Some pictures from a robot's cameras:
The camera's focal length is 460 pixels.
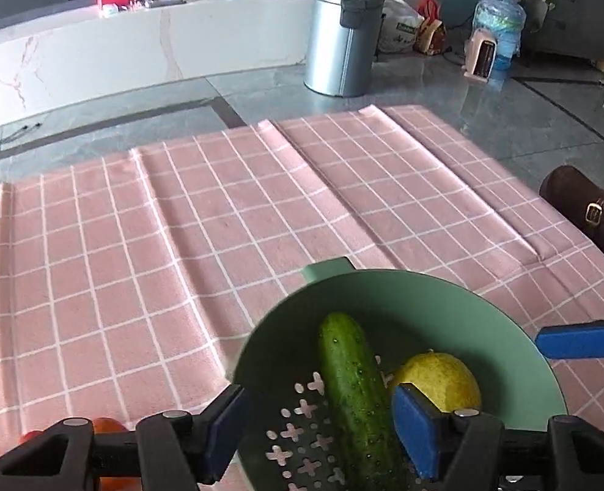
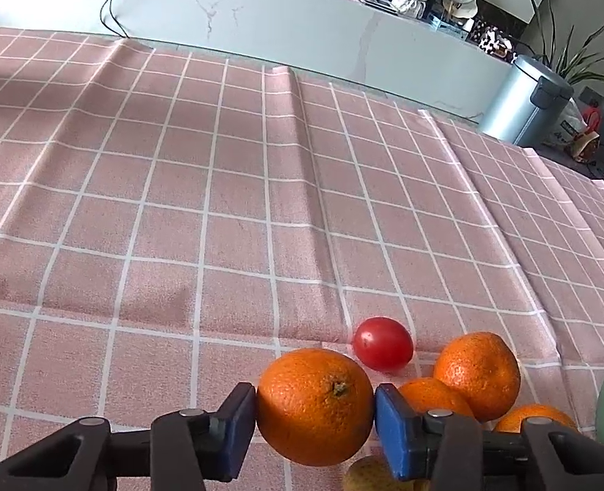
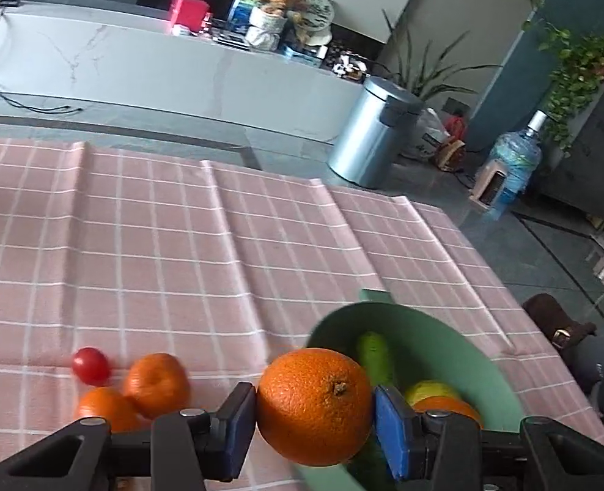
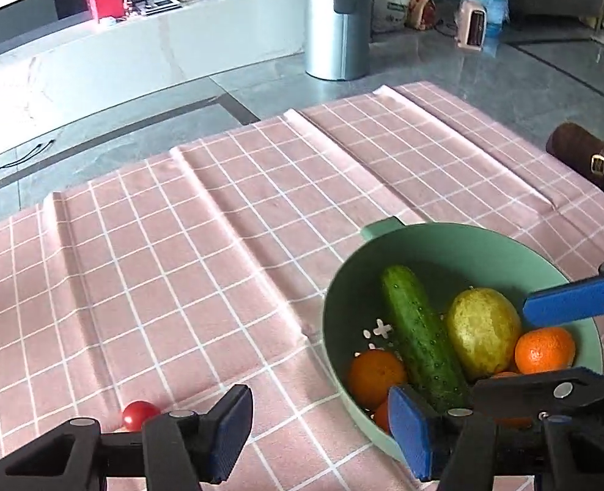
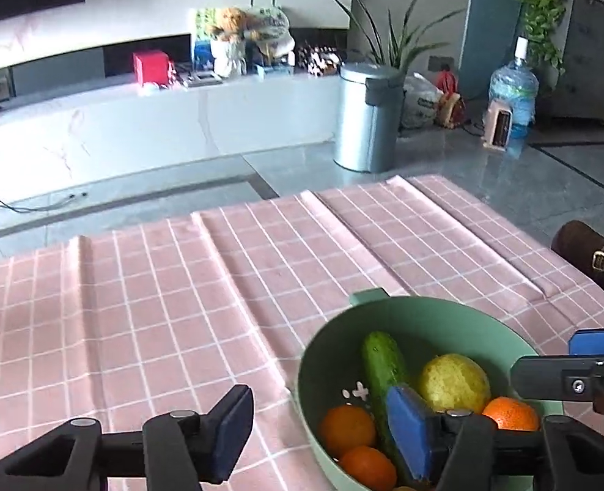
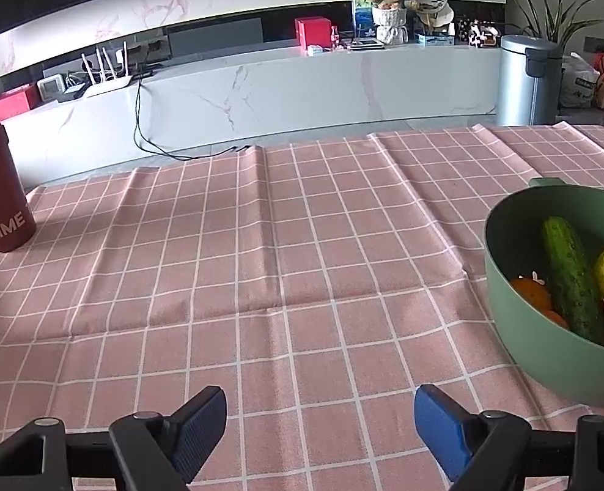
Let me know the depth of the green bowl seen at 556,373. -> About 0.8 feet.
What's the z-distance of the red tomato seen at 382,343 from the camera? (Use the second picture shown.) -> About 0.7 feet.
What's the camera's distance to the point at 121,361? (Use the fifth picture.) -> About 1.3 feet.
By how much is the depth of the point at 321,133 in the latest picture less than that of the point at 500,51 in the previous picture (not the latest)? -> 2.2 feet.
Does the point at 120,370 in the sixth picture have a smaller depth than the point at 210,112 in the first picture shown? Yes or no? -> Yes.
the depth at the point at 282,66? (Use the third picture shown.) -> About 5.6 feet.
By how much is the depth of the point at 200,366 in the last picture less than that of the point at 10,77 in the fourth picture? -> 3.0 feet.
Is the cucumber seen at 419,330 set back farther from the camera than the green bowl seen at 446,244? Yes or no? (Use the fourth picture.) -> No.
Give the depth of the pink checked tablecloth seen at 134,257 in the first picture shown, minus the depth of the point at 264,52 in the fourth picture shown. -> -4.5 feet.
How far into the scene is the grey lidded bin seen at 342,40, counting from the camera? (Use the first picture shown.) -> About 4.8 feet.
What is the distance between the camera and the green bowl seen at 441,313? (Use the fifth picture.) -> About 1.2 feet.
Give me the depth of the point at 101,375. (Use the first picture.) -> About 1.0 feet.
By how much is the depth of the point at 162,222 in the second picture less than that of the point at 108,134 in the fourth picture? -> 3.8 feet.
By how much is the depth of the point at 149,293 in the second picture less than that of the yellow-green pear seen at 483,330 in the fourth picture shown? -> 0.3 feet.
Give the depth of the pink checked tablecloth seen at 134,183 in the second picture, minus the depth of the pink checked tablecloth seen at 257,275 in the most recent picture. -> -0.4 feet.
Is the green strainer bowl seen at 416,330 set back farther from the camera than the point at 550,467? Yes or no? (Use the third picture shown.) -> Yes.
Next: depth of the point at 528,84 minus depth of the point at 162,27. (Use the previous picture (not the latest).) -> About 1.6 feet.
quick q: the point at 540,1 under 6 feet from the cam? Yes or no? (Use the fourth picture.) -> No.
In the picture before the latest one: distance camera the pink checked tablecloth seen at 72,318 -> About 1.4 feet.
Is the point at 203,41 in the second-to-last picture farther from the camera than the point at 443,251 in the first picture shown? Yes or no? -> Yes.
